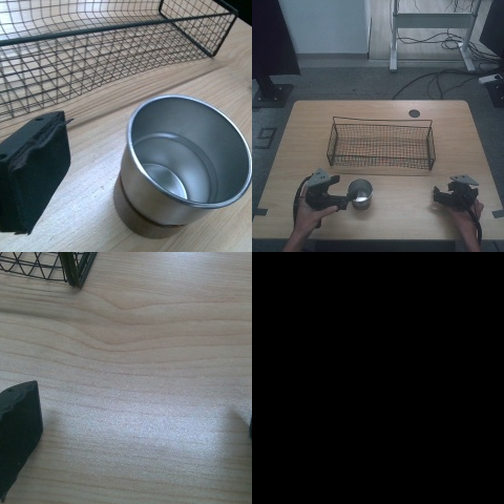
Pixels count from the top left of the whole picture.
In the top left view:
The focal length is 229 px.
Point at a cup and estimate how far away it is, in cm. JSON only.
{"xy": [187, 162], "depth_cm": 19.6}
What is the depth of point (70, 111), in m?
0.230
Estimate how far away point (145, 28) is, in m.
0.377
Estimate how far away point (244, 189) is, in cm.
12.4
